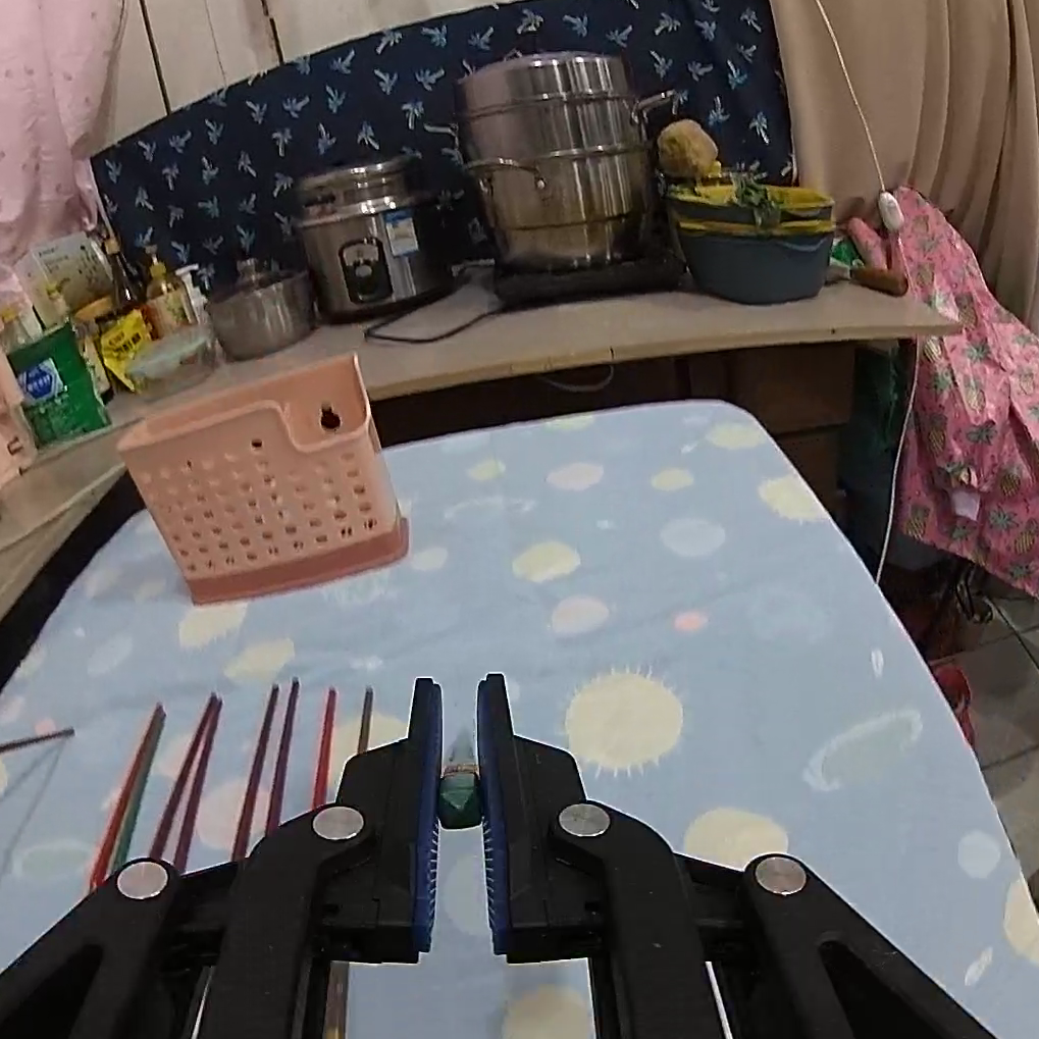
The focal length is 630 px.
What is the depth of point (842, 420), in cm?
81.4
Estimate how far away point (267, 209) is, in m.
1.144
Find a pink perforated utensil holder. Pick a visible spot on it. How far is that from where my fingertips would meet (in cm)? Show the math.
Where the fingertips would meet: pixel (466, 717), depth: about 12.9 cm
Pink perforated utensil holder: pixel (266, 490), depth: about 43.3 cm
Forward = object depth - fingertip depth = 43.3 - 12.9 = 30.4 cm
Right of the fingertips: about -13.9 cm
Down from the fingertips: about -7.4 cm
Total distance = sqrt(forward^2 + right^2 + down^2) = sqrt(30.4^2 + (-13.9)^2 + (-7.4)^2) = 34.2 cm
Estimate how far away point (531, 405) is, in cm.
75.7
